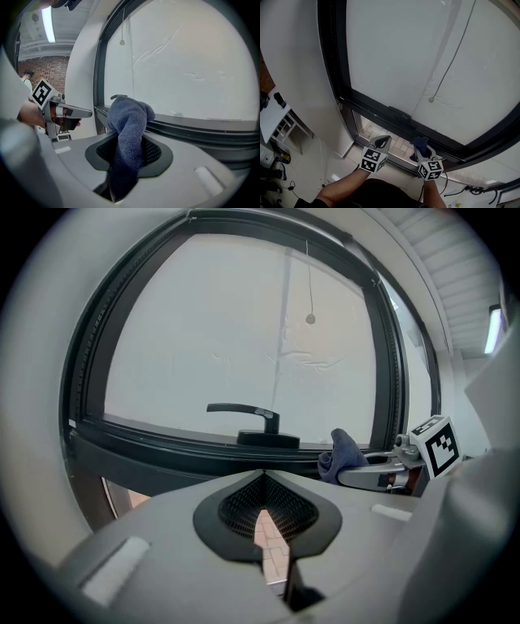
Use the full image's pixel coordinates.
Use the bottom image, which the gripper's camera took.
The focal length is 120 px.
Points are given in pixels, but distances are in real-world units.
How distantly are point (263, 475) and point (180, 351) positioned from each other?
272 mm

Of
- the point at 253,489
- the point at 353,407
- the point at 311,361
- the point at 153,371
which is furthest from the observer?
the point at 353,407

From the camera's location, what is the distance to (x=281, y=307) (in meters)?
0.25

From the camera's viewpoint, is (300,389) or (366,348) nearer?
(300,389)

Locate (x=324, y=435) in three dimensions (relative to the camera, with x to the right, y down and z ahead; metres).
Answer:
(0.164, 0.059, 0.298)

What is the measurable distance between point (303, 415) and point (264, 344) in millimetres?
184

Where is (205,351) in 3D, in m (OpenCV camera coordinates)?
(-0.114, -0.127, 0.222)

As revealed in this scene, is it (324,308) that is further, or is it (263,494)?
(324,308)

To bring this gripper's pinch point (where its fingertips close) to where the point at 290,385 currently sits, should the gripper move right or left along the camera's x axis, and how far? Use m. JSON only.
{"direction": "right", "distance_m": 0.056}

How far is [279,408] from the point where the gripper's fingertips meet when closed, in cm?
17.0

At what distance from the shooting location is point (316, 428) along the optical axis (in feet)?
0.95

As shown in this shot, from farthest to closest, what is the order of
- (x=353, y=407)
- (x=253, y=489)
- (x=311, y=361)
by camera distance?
(x=353, y=407)
(x=311, y=361)
(x=253, y=489)

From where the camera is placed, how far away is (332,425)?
0.993 feet

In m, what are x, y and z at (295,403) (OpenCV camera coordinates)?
(0.078, -0.023, 0.273)

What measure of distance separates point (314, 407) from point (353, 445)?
0.14 meters

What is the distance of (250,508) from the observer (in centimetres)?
7.7

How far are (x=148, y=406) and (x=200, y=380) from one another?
127mm

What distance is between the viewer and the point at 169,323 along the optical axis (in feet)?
0.65

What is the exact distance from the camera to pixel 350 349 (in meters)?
0.31

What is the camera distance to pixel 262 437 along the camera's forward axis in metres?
0.20

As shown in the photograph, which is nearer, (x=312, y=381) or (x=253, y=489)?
(x=253, y=489)

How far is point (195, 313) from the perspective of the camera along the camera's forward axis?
209 millimetres

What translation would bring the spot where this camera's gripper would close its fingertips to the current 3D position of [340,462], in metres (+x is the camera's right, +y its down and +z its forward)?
(0.104, 0.018, 0.042)

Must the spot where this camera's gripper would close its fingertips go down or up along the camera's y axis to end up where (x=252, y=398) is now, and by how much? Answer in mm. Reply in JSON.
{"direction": "up", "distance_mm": 84}

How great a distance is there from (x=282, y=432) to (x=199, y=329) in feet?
0.95

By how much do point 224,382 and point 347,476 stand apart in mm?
267

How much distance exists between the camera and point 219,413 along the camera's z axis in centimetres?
23.6
